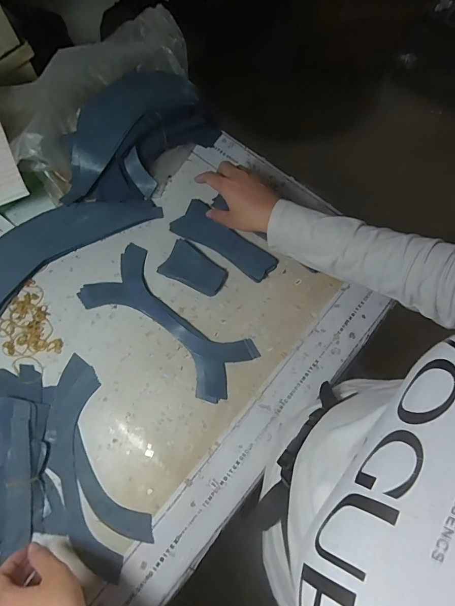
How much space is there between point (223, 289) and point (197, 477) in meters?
0.25

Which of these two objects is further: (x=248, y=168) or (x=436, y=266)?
(x=248, y=168)

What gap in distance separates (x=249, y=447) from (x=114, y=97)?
1.767 ft

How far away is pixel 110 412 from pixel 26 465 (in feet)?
0.36

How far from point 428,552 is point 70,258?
0.54m

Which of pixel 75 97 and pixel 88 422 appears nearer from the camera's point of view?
pixel 88 422

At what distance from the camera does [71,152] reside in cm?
52.9

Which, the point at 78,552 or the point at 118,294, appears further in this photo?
the point at 118,294

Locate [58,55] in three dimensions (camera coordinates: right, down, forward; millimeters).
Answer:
(-237, -348, 514)

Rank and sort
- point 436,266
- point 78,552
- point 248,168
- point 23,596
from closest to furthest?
point 23,596 → point 436,266 → point 78,552 → point 248,168

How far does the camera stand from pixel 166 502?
44.2 cm

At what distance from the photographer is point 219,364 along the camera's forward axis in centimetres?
49.6

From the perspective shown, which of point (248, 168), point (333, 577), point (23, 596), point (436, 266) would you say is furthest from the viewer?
point (248, 168)

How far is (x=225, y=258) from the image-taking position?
0.55 meters

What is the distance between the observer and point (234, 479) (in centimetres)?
45.1

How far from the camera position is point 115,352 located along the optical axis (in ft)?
1.65

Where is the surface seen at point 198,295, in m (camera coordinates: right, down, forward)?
(-0.042, -0.011, 0.533)

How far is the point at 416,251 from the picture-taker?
1.284ft

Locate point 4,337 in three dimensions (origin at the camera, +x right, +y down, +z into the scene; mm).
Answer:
(-309, 47, 507)

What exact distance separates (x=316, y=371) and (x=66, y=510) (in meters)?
0.35

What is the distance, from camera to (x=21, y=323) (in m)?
0.51

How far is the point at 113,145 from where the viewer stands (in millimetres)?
552

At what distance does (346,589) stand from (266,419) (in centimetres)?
30.4
